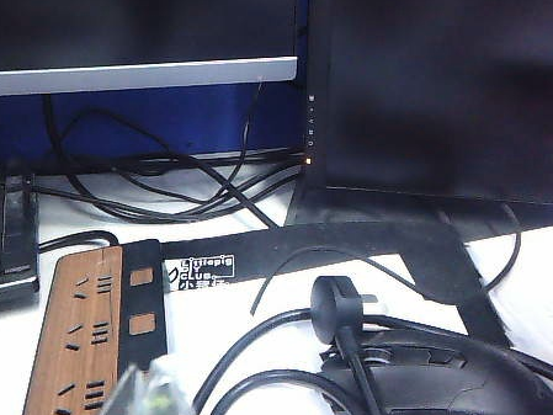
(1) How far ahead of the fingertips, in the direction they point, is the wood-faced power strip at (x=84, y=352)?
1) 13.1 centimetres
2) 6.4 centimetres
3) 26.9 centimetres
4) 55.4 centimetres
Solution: 1
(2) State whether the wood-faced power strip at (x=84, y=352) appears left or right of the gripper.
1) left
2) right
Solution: 1
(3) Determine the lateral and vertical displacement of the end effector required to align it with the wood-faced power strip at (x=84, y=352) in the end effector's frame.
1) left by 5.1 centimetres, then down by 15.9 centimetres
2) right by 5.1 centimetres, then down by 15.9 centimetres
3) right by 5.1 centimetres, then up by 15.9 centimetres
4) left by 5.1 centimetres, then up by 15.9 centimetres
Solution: 1
